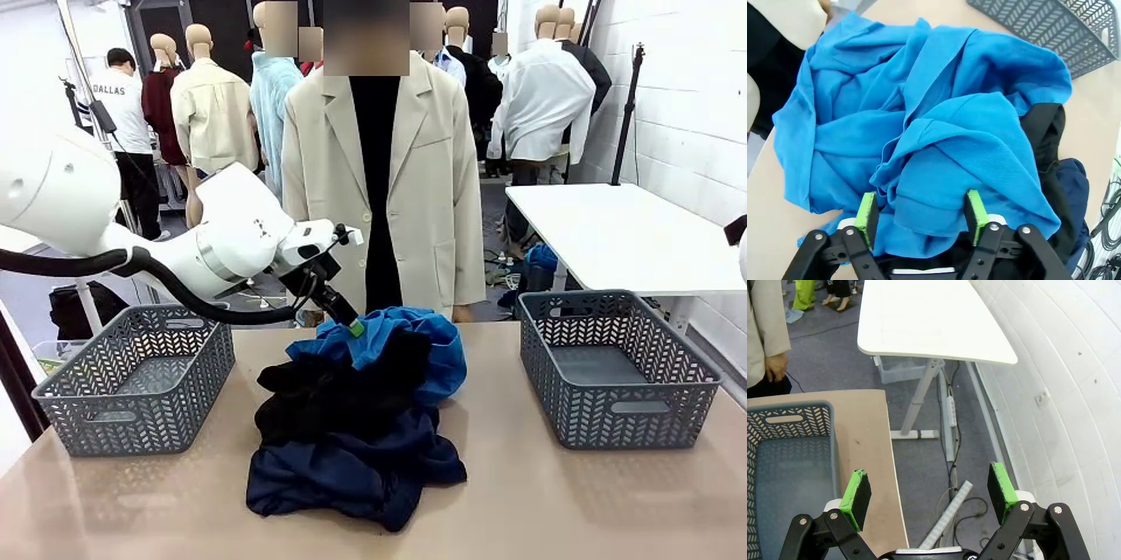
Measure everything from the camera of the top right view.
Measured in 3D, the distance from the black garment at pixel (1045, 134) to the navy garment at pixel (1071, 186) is 11 cm.
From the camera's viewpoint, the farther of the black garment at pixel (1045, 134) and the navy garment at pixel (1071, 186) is the navy garment.
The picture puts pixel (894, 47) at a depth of 26 cm.
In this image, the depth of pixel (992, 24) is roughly 34 cm.
